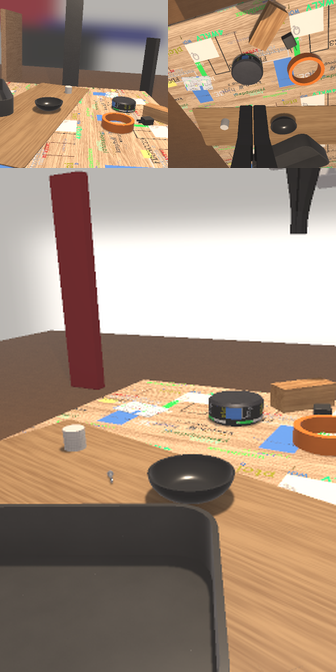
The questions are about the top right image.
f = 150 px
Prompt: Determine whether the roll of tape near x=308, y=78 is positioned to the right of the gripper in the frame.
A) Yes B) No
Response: A

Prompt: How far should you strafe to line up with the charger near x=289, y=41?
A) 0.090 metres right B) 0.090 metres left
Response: A

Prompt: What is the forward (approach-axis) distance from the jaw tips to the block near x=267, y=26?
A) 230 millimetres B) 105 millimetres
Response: A

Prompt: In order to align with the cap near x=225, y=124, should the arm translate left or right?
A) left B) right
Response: A

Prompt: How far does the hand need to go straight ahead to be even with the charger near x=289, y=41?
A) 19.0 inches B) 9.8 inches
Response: B

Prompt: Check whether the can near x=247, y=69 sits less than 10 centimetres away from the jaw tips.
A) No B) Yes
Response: A

